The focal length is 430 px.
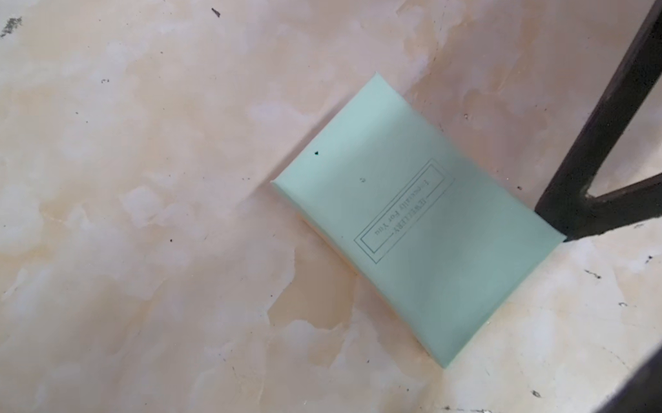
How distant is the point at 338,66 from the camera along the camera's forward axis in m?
0.21

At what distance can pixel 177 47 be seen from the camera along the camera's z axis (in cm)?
21.8

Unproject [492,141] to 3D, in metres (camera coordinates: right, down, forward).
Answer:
(0.071, -0.026, 0.190)

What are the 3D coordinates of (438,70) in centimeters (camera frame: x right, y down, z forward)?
(5.1, -5.8, 20.7)

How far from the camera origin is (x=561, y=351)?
0.15m

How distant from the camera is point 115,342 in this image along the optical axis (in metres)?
0.16

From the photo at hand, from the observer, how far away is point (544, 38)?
0.21 meters

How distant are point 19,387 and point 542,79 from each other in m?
0.24

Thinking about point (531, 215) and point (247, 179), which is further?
point (247, 179)

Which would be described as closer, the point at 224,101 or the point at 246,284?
the point at 246,284

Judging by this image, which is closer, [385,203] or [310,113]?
[385,203]

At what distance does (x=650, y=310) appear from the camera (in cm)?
15.6

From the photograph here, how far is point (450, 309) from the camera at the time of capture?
123 millimetres

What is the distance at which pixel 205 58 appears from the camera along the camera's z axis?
215 millimetres

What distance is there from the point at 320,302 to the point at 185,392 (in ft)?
0.18

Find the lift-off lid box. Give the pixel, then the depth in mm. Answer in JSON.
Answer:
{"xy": [421, 225], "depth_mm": 129}

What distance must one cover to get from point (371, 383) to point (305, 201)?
65 mm

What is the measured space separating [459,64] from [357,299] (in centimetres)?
11.7
